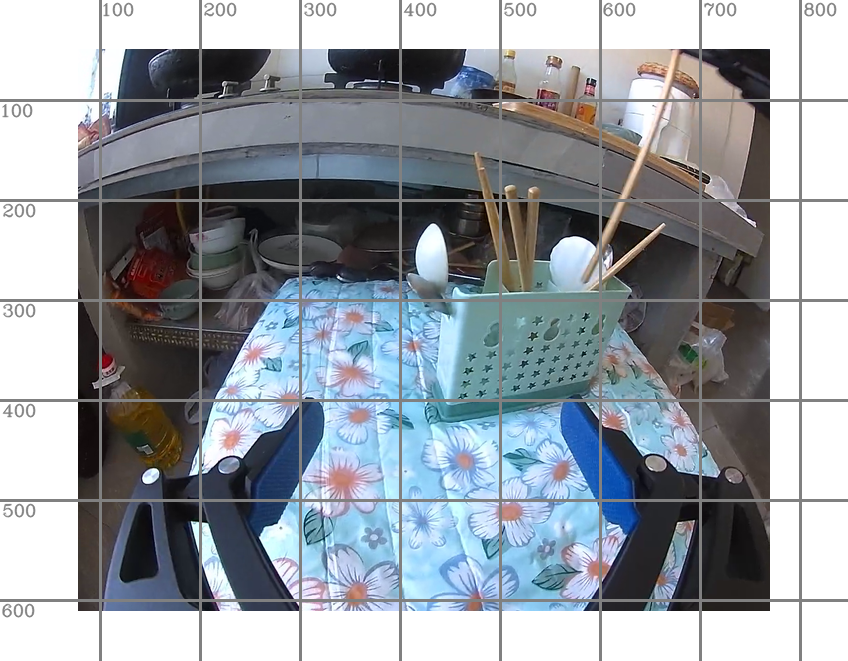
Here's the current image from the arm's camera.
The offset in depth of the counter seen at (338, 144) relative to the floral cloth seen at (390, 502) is 3.3 in.
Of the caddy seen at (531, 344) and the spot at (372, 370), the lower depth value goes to the caddy seen at (531, 344).
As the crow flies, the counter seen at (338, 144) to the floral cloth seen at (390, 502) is 14.2 in.
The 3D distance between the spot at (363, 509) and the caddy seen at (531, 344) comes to 7.8 in.
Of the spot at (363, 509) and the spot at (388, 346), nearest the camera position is the spot at (363, 509).
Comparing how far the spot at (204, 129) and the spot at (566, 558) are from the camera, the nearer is the spot at (566, 558).
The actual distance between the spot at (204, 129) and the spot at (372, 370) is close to 14.7 in.
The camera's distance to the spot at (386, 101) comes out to 11.0 in.
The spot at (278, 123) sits 10.9 in from the camera.
